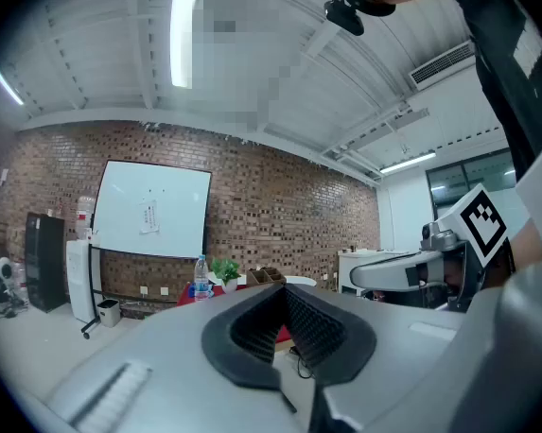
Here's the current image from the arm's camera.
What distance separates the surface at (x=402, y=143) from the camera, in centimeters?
about 182 centimeters
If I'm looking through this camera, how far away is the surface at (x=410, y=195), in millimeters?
about 2643 millimeters
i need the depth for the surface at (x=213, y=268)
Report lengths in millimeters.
about 739 millimeters
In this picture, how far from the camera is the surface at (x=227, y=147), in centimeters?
about 190 centimeters
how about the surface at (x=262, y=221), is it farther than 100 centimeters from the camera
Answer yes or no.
yes
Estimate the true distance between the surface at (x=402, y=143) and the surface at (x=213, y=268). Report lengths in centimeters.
about 334 centimeters
